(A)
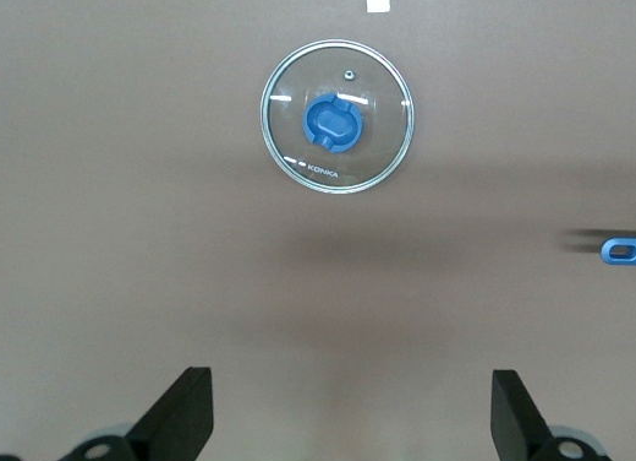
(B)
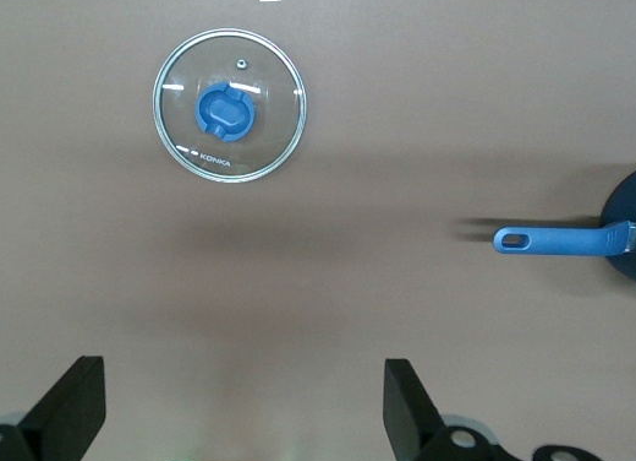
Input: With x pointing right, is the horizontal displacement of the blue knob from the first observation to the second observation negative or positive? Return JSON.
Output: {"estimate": "negative"}
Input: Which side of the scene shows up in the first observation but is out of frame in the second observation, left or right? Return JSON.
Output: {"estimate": "left"}
